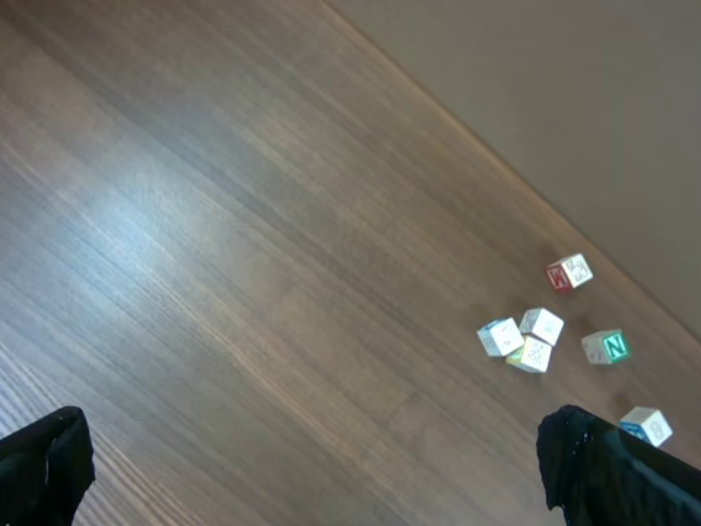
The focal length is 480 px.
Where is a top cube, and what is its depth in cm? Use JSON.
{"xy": [567, 272], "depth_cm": 52.6}
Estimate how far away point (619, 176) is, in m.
0.498
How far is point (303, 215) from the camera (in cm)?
50.7
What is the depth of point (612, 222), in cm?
54.4
